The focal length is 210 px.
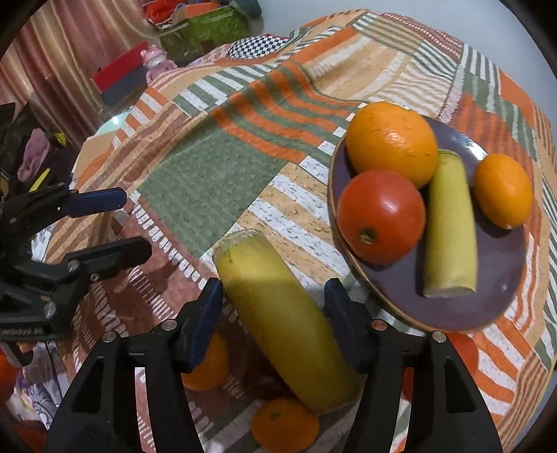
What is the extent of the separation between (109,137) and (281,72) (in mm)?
504

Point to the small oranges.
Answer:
[285, 425]

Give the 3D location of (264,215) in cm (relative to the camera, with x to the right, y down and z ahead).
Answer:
(-0.5, -1.1, 14.8)

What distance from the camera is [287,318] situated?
91mm

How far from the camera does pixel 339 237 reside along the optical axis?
0.421 ft

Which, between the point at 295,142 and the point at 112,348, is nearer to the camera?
the point at 112,348

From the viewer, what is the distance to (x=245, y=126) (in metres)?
0.193

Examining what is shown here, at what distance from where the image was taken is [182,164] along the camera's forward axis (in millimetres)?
180

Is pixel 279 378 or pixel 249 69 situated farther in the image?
pixel 249 69

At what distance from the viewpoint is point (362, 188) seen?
9.9cm

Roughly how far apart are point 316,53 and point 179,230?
25.3 cm

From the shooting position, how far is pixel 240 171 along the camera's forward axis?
0.171 m

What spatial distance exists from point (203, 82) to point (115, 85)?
2.428ft

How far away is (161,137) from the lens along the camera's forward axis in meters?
0.218

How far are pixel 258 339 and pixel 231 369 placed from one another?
0.122ft

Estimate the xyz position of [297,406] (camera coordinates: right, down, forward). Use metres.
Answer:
(0.012, 0.085, 0.078)

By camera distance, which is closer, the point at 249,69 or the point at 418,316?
the point at 418,316

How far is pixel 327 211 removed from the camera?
14.3 cm
